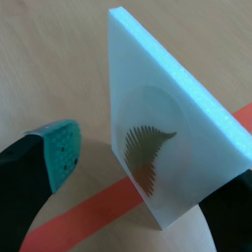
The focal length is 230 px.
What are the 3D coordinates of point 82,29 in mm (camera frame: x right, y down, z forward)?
(-42, -93, 224)

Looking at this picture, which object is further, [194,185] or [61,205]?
[61,205]

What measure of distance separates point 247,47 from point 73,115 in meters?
0.18

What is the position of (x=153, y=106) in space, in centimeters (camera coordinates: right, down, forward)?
(1.0, -0.7, 8.0)

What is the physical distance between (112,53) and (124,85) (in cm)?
1.3

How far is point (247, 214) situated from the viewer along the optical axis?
0.08m

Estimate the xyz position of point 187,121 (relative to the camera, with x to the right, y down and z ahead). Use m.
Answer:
(0.018, -0.001, 0.066)

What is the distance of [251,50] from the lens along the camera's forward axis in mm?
216

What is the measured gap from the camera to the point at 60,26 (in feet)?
0.74

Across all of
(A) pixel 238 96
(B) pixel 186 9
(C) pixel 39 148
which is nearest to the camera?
(C) pixel 39 148

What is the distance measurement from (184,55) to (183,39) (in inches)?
0.85

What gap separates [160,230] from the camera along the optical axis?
145mm

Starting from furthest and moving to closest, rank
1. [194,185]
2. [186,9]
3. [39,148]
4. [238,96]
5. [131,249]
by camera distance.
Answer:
[186,9], [238,96], [131,249], [39,148], [194,185]

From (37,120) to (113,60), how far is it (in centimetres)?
10.9

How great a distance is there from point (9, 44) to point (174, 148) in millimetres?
198

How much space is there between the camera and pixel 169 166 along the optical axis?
0.09m

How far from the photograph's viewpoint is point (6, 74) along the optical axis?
198mm

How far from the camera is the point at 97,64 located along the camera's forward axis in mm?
204

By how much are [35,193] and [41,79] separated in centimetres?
11.4

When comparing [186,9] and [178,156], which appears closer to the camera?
[178,156]

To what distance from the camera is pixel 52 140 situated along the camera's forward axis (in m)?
0.12

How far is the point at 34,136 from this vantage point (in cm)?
11.2

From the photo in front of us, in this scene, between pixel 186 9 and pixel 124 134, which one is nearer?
pixel 124 134
